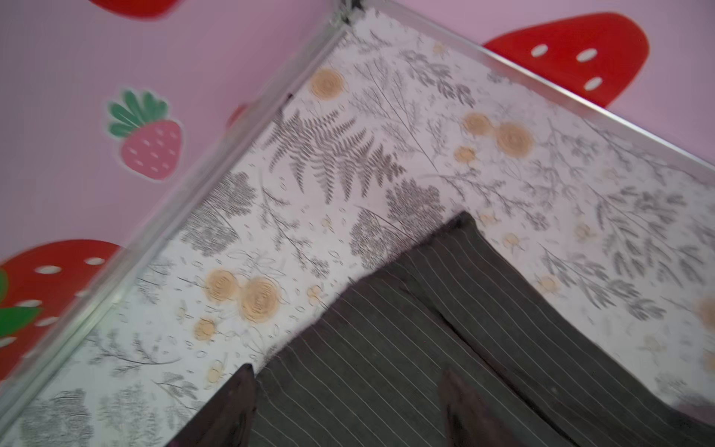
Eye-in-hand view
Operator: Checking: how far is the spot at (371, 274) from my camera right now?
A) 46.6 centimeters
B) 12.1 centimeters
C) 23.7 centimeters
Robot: C
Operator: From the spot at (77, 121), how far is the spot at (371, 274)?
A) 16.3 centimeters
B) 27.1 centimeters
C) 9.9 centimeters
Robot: B
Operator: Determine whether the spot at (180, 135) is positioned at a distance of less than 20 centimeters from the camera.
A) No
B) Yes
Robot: A
